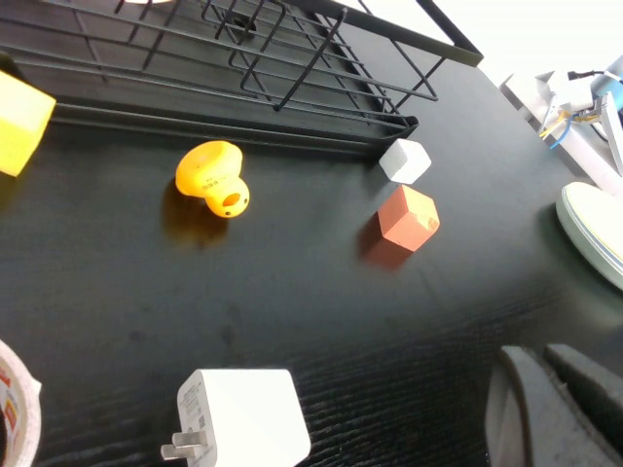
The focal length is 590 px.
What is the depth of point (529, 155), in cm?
90.8
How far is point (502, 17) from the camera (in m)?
1.215
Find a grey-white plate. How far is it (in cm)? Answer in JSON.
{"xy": [596, 229], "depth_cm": 75.3}
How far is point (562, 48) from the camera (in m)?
1.350
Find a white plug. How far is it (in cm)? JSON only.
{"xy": [238, 417], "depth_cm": 26.9}
